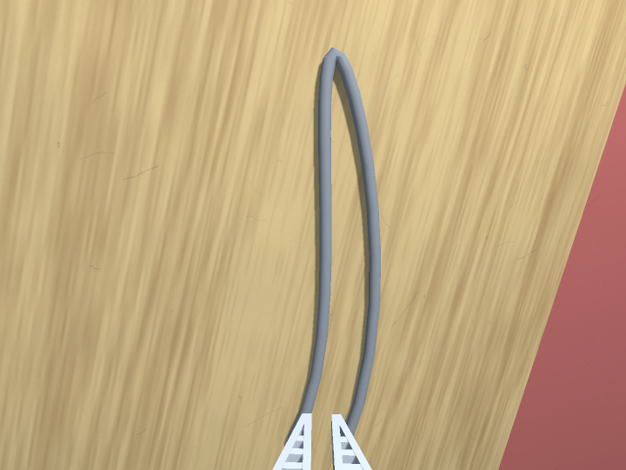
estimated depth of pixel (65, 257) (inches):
6
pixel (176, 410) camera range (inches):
7
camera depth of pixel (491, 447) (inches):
9
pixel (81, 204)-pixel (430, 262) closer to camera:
pixel (81, 204)
